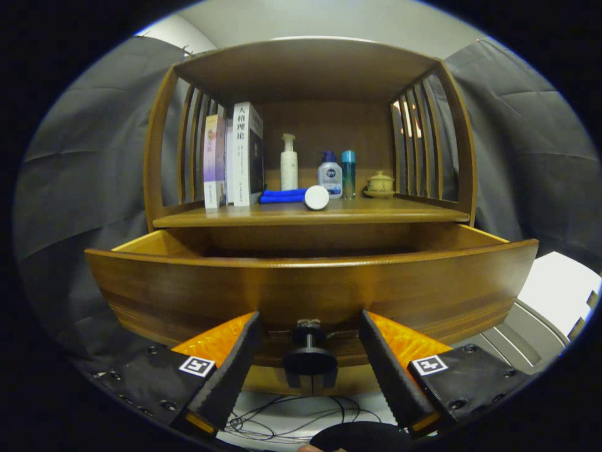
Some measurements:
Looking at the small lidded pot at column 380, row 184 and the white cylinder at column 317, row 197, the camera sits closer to the white cylinder.
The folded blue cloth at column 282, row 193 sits 0.45 m from the camera.
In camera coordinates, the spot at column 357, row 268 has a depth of 0.13 m.
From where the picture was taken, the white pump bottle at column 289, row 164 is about 0.49 m away.
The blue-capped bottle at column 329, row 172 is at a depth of 0.48 m.
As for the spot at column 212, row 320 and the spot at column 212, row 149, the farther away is the spot at column 212, row 149.
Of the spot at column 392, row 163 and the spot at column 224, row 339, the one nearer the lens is the spot at column 224, row 339.
